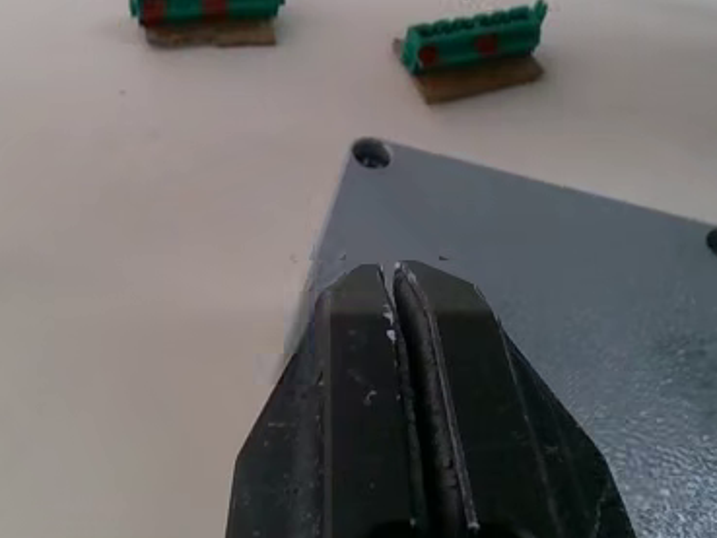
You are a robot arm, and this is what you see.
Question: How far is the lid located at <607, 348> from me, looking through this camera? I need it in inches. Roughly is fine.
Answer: 5

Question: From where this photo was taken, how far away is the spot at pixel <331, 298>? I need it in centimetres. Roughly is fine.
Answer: 8

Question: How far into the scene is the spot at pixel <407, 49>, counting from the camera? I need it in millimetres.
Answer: 209

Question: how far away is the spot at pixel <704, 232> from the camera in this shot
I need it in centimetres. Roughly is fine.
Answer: 13

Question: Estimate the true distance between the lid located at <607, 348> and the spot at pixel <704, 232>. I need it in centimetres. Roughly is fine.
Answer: 3

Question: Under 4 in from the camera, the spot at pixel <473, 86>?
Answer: No.

